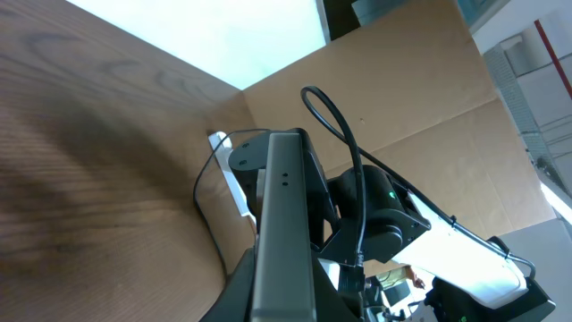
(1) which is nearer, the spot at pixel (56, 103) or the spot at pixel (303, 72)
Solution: Going with the spot at pixel (56, 103).
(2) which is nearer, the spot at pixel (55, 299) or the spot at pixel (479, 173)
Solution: Going with the spot at pixel (55, 299).
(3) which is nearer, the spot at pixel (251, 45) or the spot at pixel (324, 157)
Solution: Going with the spot at pixel (251, 45).
